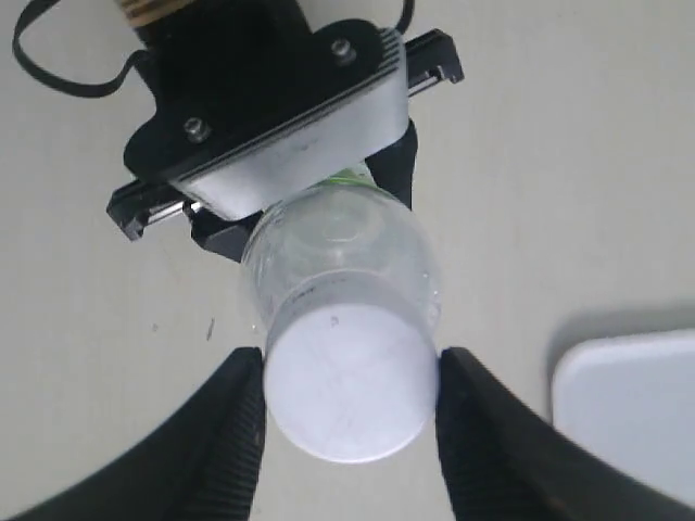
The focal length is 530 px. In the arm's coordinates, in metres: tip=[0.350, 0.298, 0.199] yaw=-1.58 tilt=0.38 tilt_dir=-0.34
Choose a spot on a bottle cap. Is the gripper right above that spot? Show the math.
Bottle cap: at (345, 403)
Spot straight below the gripper: (297, 294)
Error right in the image ≈ -0.005 m, ignoring height (the point only appears right of the landing spot because of the viewpoint)
Error up in the image ≈ 0.005 m, ignoring height (the point only appears below the landing spot because of the viewpoint)
Image right, in the arm's axes = (cos(yaw), sin(yaw)) = (cos(-1.58), sin(-1.58)) = (-0.009, -1.000)
Image up, in the arm's axes = (-sin(yaw), cos(yaw)) = (1.000, -0.009)
Move = error right × image right + error up × image up = -0.005 × (-0.009, -1.000) + 0.005 × (1.000, -0.009) = (0.005, 0.005) m
Goal = tip + move = (0.350, 0.298) + (0.005, 0.005) = (0.355, 0.303) m
Length of the move = √(0.005² + 0.005²) = 0.007 m
Lined up (within 0.02 m)? 0.007 < 0.02, so yes
